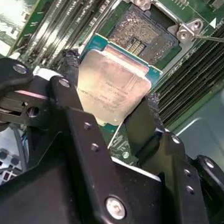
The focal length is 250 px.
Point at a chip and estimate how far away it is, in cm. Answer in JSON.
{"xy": [114, 84], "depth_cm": 14.2}
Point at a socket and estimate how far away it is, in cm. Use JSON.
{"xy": [149, 30], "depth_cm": 20.2}
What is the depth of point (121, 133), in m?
0.265
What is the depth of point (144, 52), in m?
0.213
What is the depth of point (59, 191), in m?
0.066
